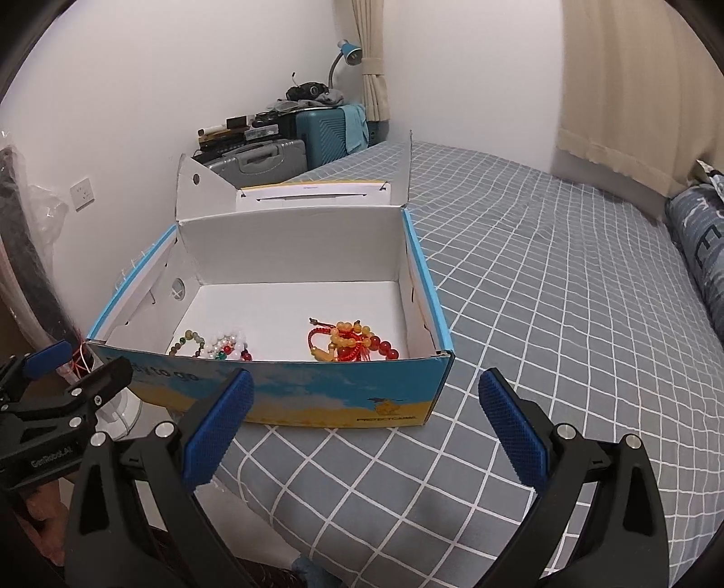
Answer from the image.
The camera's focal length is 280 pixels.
[request] Judging from the image, how far is the spot at (547, 207) from the spot at (432, 393)? Answer in centimeters. Tell me briefly.
[reply] Around 84.8 cm.
[request] Judging from the image, how far is the spot at (417, 225) from the spot at (344, 222)? Answer in centimeters. Tell me briefly.
[reply] Around 29.7 cm.
[request] Judging from the image, how far is the spot at (493, 251) from the spot at (160, 322)? Answer in centimeters. Tell me briefly.
[reply] Around 58.9 cm.
[request] For this image, determine the depth of the spot at (417, 225). Answer in centimeters. Tell me briefly.
[reply] Maybe 60.8 cm.
[request] What distance separates the spot at (547, 207) from the camera? Answer in centimeters. Tell me briefly.
[reply] I'd estimate 75.2 cm.
[request] Find the distance between the spot at (432, 393) and the camera. Answer in centimeters. Tell me briefly.
[reply] 20.4 cm from the camera.
[request] which is nearer, the spot at (259, 265) or the spot at (160, 322)
Tell me briefly.
[reply] It looks like the spot at (160, 322) is nearer.
